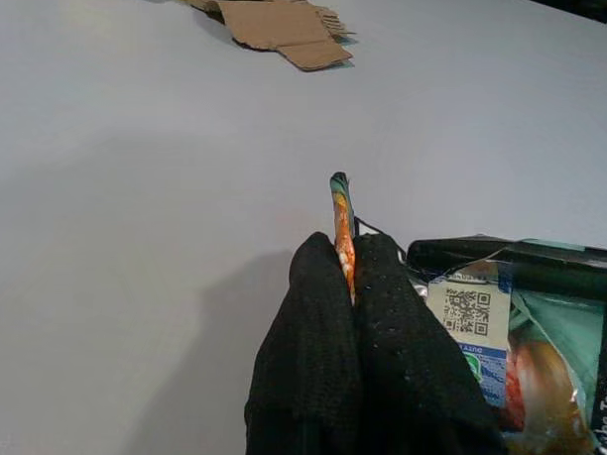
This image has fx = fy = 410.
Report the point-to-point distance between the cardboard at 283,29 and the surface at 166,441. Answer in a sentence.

The segment joining the cardboard at 283,29 and the surface at 166,441 has a length of 24.2 cm.

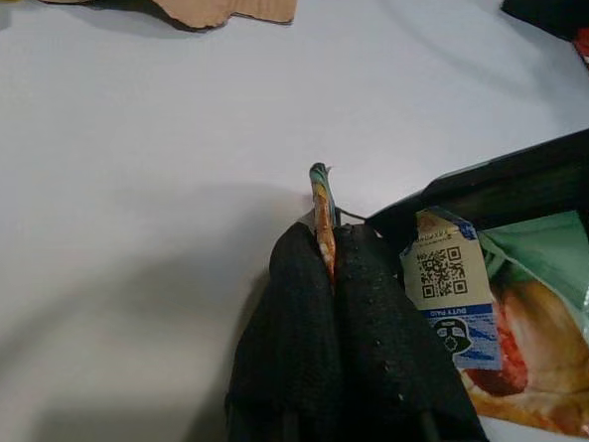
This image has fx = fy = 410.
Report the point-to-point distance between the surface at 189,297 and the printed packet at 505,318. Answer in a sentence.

The segment joining the surface at 189,297 and the printed packet at 505,318 has a length of 7.2 cm.

